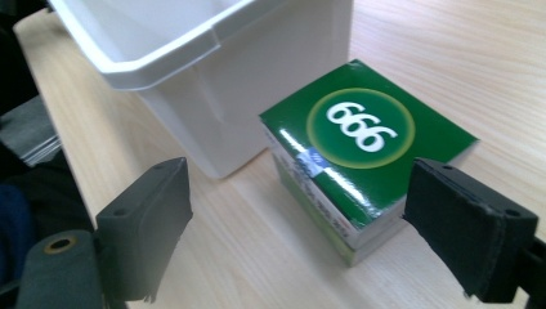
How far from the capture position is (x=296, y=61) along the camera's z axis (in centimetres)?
19.2

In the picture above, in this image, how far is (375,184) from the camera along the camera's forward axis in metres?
0.129

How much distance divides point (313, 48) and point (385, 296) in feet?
0.551

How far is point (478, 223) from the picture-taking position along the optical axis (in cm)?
6.7

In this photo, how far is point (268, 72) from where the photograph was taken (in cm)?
18.1

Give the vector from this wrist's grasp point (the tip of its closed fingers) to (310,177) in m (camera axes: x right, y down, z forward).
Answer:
(0.010, 0.005, 0.026)

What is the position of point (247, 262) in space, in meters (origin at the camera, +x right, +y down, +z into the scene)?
(-0.017, 0.075, 0.193)

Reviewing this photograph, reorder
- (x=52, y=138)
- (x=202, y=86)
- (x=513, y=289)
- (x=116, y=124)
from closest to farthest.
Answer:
(x=513, y=289) → (x=202, y=86) → (x=116, y=124) → (x=52, y=138)

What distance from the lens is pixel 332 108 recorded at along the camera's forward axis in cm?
15.9

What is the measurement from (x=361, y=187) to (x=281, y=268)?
0.301 feet

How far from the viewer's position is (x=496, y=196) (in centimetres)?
7.0

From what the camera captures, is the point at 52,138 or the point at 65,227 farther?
the point at 52,138

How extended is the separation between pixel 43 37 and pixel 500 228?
602mm

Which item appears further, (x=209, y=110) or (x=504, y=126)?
(x=504, y=126)

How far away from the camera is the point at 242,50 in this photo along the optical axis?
0.511 ft

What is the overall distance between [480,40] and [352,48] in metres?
0.123

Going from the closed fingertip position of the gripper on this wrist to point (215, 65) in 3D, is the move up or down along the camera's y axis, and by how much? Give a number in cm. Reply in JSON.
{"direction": "up", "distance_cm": 5.4}

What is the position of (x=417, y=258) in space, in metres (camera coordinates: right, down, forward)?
(0.093, 0.067, 0.179)

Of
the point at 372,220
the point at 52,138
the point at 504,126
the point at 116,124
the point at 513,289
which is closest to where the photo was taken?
the point at 513,289

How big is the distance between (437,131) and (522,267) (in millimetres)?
87

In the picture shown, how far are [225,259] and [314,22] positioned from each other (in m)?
0.171

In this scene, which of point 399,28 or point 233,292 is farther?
point 399,28

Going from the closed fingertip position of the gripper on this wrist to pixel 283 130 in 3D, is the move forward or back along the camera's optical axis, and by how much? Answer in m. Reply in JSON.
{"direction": "forward", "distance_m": 0.044}

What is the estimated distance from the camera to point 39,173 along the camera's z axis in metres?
0.382

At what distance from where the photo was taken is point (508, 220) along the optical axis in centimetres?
6.1

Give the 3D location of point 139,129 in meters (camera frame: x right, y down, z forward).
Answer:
(-0.138, -0.026, 0.289)

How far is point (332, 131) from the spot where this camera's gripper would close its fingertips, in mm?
48
